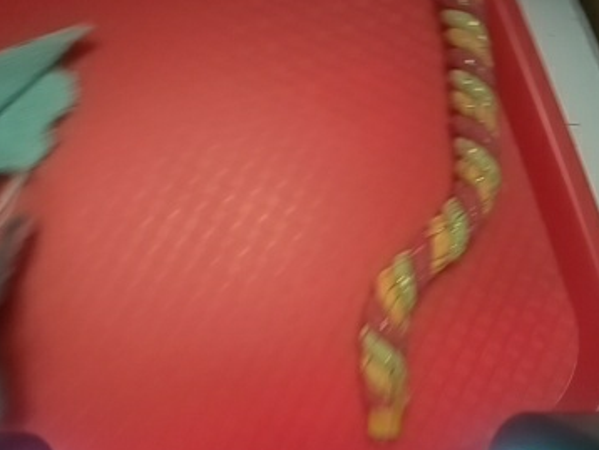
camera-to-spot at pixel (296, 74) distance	247 mm.
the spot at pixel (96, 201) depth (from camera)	225 mm.
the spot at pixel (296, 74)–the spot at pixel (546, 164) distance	114 mm.
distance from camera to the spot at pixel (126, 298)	219 mm.
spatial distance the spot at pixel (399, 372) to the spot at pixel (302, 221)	72 mm.
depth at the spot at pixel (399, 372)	213 mm.
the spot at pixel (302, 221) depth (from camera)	234 mm.
